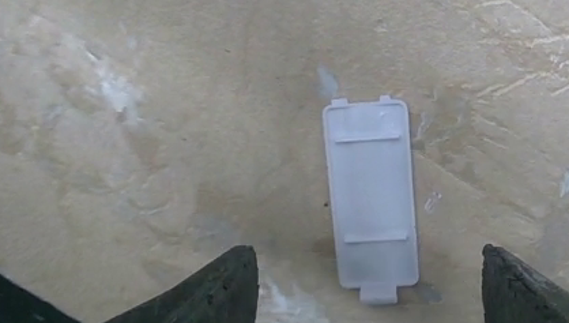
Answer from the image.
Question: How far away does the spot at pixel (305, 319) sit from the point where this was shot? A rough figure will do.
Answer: approx. 186 mm

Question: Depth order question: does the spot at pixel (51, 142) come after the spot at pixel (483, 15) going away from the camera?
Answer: yes

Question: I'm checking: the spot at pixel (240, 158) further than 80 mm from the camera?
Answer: yes

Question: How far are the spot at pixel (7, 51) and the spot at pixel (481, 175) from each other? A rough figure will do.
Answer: approx. 142 mm

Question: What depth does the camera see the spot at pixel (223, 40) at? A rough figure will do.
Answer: approx. 170 mm

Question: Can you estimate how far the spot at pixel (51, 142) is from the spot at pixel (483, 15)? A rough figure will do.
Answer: approx. 132 mm

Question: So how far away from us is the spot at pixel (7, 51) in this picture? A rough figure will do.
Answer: approx. 184 mm

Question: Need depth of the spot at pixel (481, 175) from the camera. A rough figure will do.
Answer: approx. 164 mm

